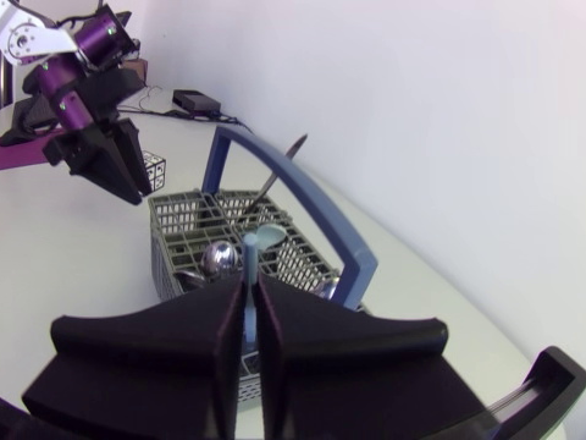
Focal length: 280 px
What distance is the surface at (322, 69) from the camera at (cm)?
68.5
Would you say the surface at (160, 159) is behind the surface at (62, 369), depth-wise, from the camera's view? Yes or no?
Yes.
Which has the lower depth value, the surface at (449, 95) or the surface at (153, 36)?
surface at (449, 95)
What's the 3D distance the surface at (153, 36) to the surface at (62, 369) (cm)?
240.8
